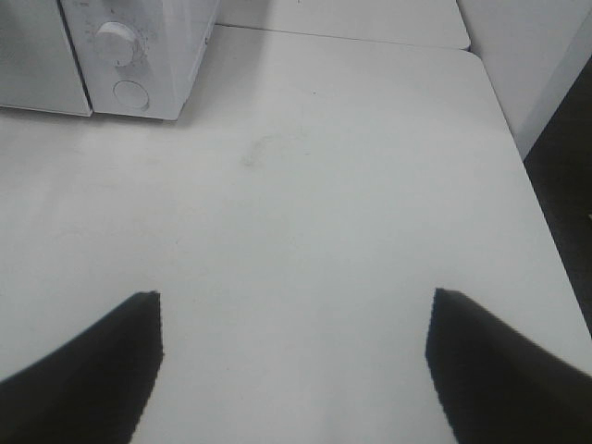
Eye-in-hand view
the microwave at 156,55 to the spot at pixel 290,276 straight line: 24.4 centimetres
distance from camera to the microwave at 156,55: 44.0 centimetres
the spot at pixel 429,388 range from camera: 33.9 centimetres
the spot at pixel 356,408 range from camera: 32.5 centimetres
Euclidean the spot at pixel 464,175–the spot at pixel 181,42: 33.0 centimetres
